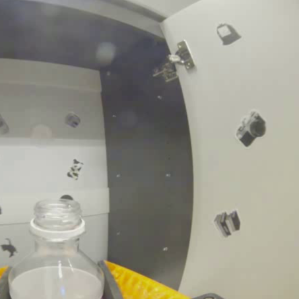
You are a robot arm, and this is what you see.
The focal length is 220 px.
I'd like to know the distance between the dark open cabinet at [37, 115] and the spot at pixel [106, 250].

47.0 cm

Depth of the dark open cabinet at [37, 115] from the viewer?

47.1 cm

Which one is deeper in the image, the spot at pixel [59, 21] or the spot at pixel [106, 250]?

the spot at pixel [106, 250]

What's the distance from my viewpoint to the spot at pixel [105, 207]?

56.4 cm

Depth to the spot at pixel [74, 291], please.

8.5 cm

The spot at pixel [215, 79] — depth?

33.5 cm

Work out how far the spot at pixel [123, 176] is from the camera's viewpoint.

53.1 cm

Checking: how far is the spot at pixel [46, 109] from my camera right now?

49.2 cm

